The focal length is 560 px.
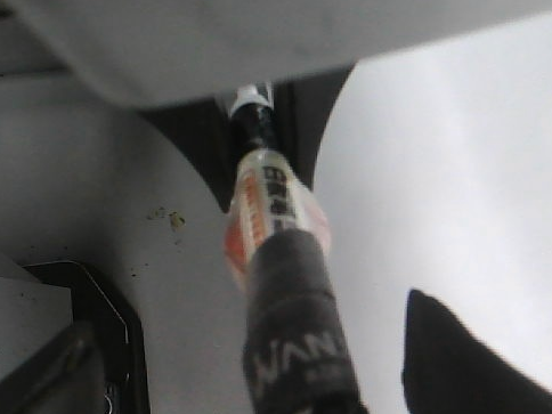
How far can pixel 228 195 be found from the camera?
0.176 m

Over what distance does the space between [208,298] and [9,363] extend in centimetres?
48.1

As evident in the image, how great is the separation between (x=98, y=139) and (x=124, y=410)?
0.587m

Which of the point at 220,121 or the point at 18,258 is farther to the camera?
the point at 18,258

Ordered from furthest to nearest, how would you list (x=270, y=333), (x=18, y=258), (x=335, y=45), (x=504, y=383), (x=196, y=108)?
1. (x=18, y=258)
2. (x=196, y=108)
3. (x=270, y=333)
4. (x=504, y=383)
5. (x=335, y=45)

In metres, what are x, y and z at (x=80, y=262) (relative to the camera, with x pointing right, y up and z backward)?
(-0.354, -0.101, -1.004)

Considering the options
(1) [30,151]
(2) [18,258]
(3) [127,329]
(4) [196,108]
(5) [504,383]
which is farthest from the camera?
(1) [30,151]

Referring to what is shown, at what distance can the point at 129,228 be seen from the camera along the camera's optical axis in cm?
115.3

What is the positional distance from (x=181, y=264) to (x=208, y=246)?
65 millimetres

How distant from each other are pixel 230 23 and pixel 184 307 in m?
1.082

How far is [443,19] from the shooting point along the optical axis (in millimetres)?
65

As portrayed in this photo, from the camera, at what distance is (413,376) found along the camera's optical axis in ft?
0.380

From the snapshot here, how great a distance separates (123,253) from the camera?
1130 mm

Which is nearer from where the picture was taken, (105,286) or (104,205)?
(105,286)

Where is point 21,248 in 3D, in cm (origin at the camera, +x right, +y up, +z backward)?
(-50.7, -8.2, -109.8)

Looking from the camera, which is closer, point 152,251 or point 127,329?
point 127,329

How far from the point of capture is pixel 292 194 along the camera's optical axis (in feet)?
0.501

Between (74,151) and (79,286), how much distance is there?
14.36 inches

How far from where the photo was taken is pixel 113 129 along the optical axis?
1231 mm

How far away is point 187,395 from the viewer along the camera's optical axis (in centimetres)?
103.9

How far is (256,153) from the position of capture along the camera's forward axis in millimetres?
165

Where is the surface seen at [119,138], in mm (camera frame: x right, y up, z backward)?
(-346, 151, -1225)

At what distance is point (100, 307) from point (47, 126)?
0.472m
